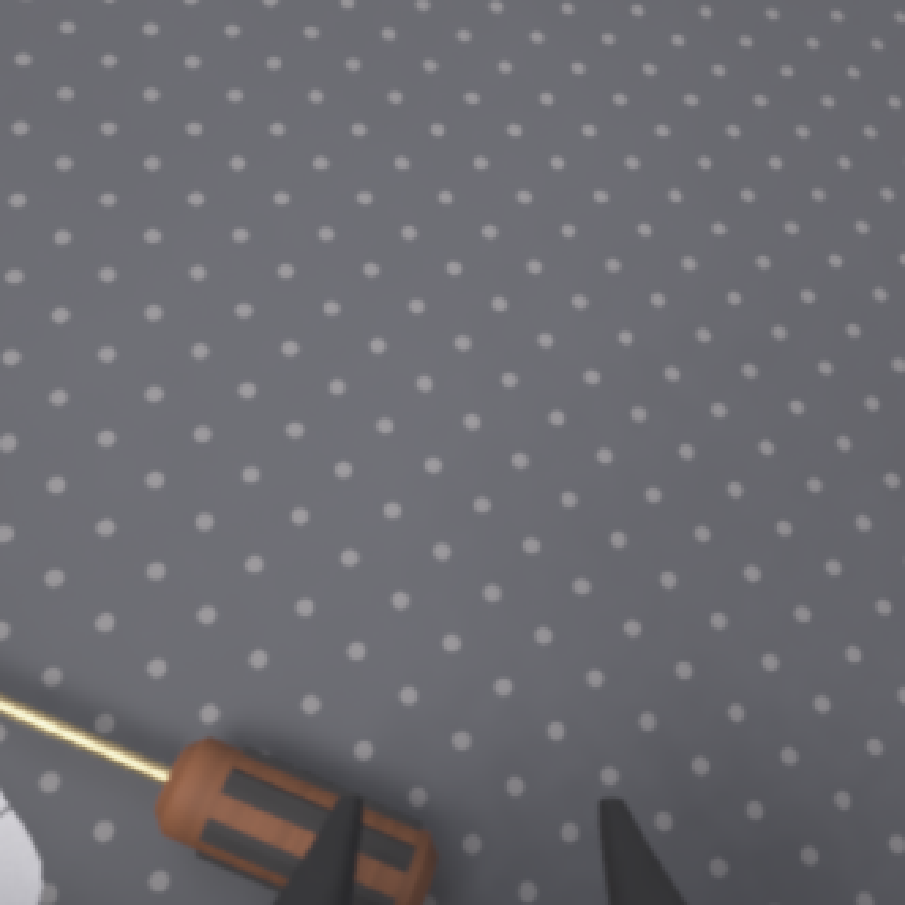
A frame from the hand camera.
Lining the jaws up with the screwdriver at <246, 808> requires a translation of 1.6 in left and 0.8 in down.
The screwdriver at <246, 808> lies ahead of the gripper tips, along the gripper axis, by 0.8 in.
The forward distance from the fingertips along the gripper's axis to the spot at <500, 677> is 2.3 in.
